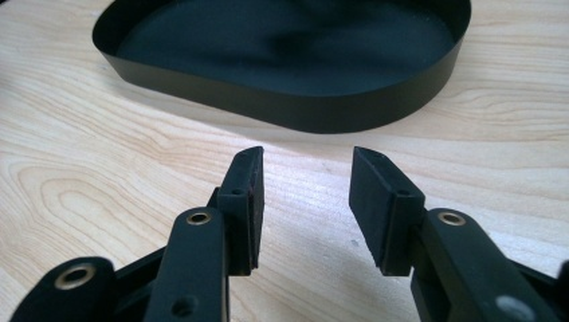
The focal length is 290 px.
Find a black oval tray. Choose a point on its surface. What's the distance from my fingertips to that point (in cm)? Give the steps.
Where the fingertips would meet: pixel (307, 178), depth ≈ 11.2 cm
Black oval tray: pixel (321, 66), depth ≈ 20.2 cm
Ahead = object depth − fingertip depth = 20.2 − 11.2 = 9.0 cm
Right of the fingertips ≈ 1.7 cm
Down from the fingertips ≈ -7.2 cm
Total distance = √(ahead² + right² + down²) = √(9.0² + 1.7² + (-7.2)²) = 11.7 cm
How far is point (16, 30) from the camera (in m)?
0.366
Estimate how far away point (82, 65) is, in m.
0.278
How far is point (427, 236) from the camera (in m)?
0.067
